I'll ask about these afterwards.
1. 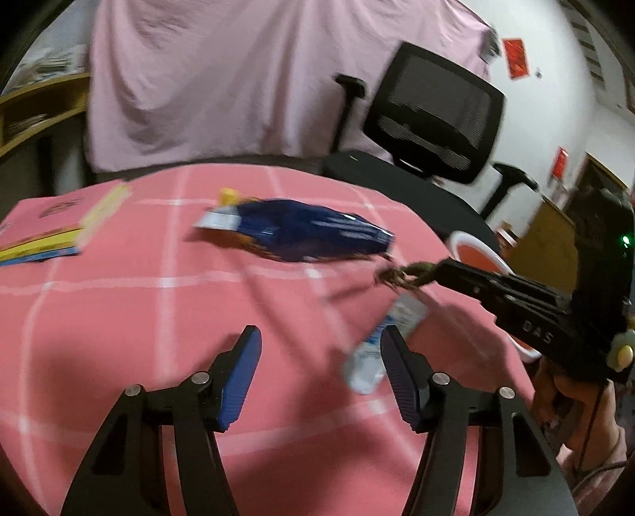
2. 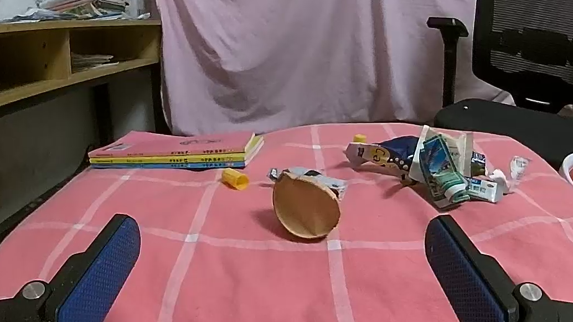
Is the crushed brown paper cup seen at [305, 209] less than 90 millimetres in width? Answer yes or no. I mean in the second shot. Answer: Yes.
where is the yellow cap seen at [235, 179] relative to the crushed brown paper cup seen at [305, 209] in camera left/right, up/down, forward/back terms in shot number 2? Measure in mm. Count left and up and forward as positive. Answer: [60, 8, 81]
